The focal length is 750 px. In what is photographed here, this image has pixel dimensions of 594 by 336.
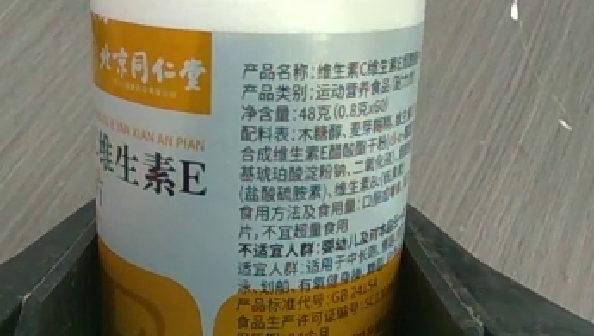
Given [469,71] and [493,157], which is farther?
[469,71]

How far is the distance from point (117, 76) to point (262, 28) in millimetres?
22

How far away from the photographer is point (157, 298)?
0.340 ft

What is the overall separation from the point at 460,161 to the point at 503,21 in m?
0.112

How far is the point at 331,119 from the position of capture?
9.6 centimetres

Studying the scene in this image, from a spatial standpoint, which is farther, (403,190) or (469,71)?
(469,71)

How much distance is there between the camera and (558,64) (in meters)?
0.458

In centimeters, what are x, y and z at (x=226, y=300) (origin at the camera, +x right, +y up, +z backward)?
(-1.0, -1.8, -10.1)

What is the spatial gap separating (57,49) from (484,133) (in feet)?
0.800

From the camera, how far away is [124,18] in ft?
0.310

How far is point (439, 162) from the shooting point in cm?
40.8

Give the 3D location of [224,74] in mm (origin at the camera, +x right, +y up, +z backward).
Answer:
(-9, 12, -92)

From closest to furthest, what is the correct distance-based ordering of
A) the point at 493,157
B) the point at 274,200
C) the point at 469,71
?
the point at 274,200
the point at 493,157
the point at 469,71

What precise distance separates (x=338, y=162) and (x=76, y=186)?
0.293 meters

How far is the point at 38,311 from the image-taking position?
0.093 meters

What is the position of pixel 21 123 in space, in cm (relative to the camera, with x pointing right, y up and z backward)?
(-14.3, 2.3, -37.9)

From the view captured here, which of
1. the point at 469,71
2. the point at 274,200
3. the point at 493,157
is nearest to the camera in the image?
the point at 274,200

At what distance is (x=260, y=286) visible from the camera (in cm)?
10.0

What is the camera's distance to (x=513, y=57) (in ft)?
1.491

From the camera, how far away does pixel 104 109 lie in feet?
0.338

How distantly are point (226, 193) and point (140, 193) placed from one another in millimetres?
13

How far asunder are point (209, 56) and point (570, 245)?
345 mm
